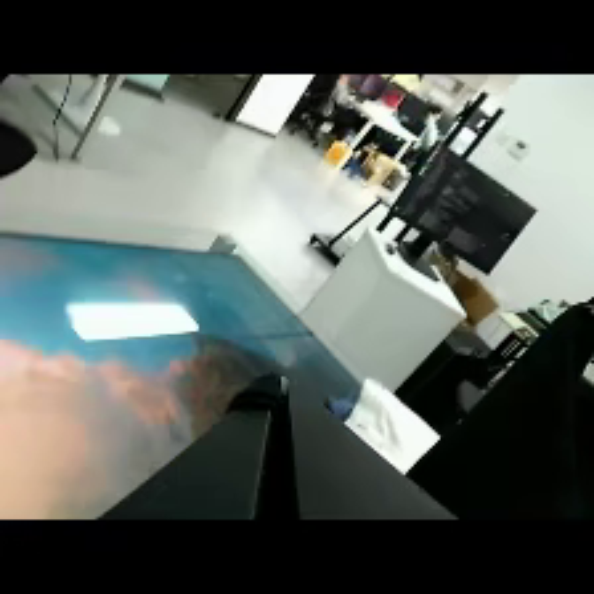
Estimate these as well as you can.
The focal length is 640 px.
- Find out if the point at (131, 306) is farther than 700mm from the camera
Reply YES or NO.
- YES
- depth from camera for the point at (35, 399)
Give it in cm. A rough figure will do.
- The depth is 75cm.
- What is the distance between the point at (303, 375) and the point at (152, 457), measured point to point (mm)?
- Looks like 445mm.
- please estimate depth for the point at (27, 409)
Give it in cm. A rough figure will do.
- Somewhere near 73cm.
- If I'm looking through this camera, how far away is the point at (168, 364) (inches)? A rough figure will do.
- 38in.
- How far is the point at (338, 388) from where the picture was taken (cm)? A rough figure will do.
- Its depth is about 122cm.
